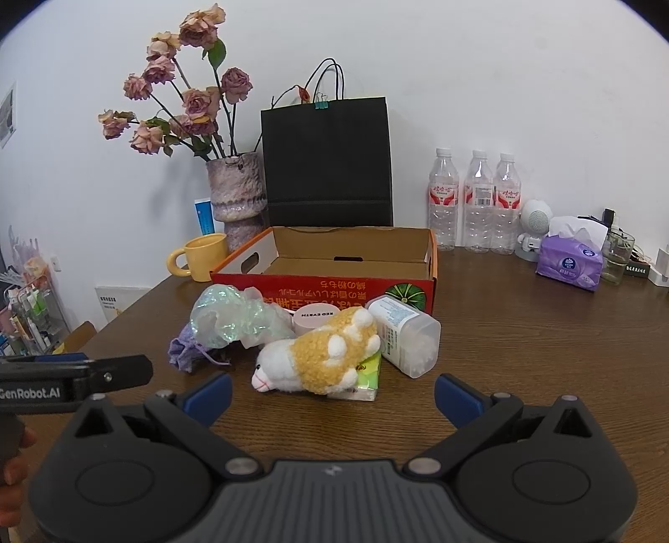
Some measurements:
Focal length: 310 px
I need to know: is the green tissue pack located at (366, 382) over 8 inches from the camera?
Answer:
Yes
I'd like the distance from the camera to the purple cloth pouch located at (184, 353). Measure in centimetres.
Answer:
~32.6 centimetres
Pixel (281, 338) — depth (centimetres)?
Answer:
~33.2 centimetres
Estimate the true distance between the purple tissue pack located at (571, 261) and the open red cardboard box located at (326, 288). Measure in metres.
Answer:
~0.464 metres
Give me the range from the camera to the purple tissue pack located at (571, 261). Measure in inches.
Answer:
~18.1 inches
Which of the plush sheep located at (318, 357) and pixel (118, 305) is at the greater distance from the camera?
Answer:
Pixel (118, 305)
